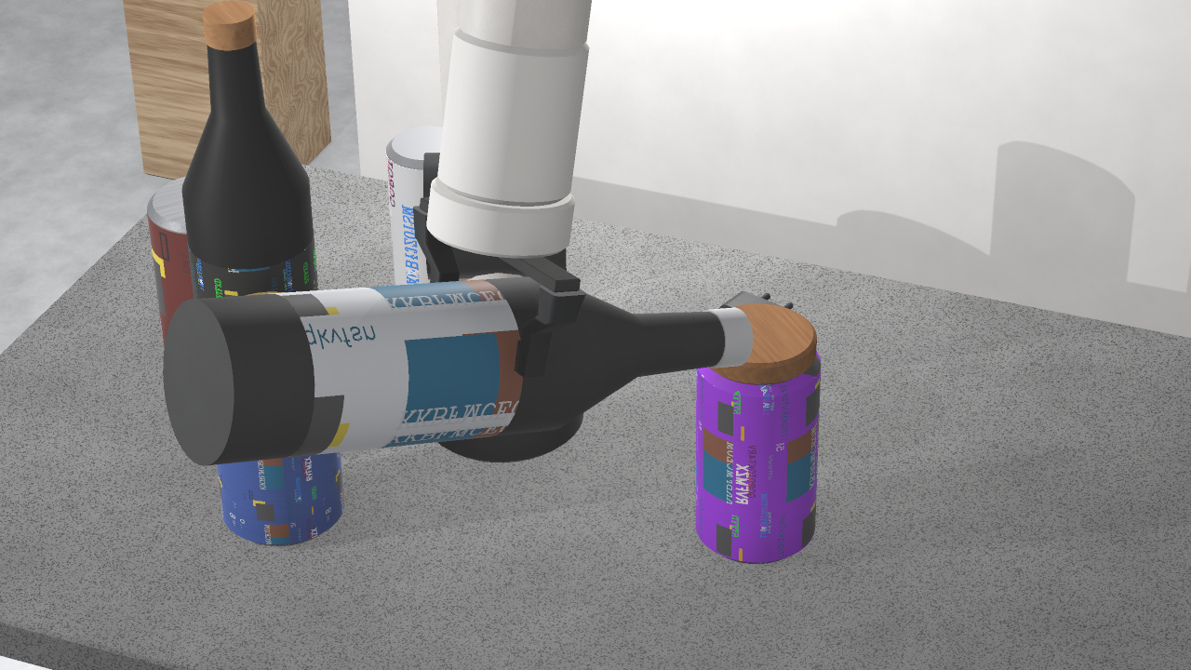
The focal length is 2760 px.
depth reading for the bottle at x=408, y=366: 127 centimeters
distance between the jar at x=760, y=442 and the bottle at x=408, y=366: 37 centimeters
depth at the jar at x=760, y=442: 158 centimeters
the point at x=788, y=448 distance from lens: 159 centimeters
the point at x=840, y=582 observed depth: 162 centimeters
